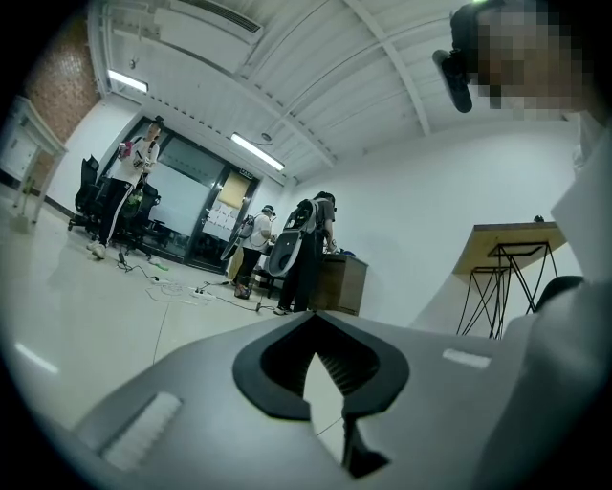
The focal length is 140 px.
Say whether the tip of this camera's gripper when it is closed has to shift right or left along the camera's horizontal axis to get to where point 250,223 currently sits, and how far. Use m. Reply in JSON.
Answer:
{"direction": "left", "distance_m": 0.874}

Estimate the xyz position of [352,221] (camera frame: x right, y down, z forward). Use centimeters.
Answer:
(62.0, -30.4, 202.3)

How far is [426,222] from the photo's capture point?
4.284 feet

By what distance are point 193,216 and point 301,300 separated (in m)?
2.950

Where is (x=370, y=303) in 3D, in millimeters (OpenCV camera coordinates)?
(677, 680, 1459)

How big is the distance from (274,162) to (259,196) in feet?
3.448

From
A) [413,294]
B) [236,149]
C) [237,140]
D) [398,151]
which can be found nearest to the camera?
[413,294]

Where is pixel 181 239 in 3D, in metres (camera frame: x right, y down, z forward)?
(-2.647, -0.058, 2.408)

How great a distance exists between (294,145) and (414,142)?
224.1cm

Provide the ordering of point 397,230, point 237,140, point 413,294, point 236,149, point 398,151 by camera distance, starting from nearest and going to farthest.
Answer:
point 413,294
point 397,230
point 398,151
point 237,140
point 236,149

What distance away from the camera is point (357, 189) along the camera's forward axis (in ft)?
7.093

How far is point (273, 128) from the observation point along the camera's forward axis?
7.667 feet

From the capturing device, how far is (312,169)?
10.645ft

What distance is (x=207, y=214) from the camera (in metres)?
2.789

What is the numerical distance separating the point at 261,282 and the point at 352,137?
332.7cm

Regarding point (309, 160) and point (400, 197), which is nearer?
point (400, 197)

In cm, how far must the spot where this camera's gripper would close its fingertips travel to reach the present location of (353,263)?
139.0

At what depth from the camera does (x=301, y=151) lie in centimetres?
278.5

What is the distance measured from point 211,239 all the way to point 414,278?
11.866ft

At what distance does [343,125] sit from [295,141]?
1.004 metres

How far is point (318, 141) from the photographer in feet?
8.051

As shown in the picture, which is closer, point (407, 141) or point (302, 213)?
point (302, 213)

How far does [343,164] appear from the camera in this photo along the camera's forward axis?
102.61 inches

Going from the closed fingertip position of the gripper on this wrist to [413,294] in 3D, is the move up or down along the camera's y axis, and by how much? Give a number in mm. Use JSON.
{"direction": "down", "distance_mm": 456}

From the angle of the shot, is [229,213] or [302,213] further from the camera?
[229,213]

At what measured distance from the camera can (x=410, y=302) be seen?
1185mm

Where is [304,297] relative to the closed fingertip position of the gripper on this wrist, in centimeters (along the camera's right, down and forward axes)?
(-5.2, 44.7, 116.1)
